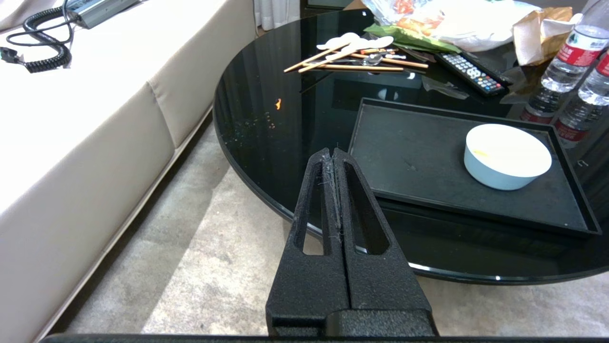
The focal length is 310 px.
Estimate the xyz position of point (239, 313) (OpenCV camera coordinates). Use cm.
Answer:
(-17.2, 34.5, 81.7)

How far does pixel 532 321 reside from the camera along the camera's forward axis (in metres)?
0.788

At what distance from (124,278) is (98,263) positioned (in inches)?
5.24

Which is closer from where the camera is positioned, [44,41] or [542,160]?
[542,160]

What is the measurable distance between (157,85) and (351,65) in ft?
1.764

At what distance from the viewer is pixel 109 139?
2.447 ft

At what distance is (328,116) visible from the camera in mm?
648

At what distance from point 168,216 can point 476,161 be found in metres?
0.911

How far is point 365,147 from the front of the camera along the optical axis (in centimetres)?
56.8

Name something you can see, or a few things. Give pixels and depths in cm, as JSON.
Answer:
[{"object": "dish", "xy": [506, 160], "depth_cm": 52.5}]

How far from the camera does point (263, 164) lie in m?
0.550

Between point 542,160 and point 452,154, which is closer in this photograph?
point 542,160

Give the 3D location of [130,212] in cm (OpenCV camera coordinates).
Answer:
(-48.1, 9.1, 86.5)

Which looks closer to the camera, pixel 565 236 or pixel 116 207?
pixel 565 236

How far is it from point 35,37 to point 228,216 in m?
0.816

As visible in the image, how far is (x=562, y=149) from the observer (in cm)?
54.2

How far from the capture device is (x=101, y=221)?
76.1 cm

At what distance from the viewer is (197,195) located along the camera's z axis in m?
1.093
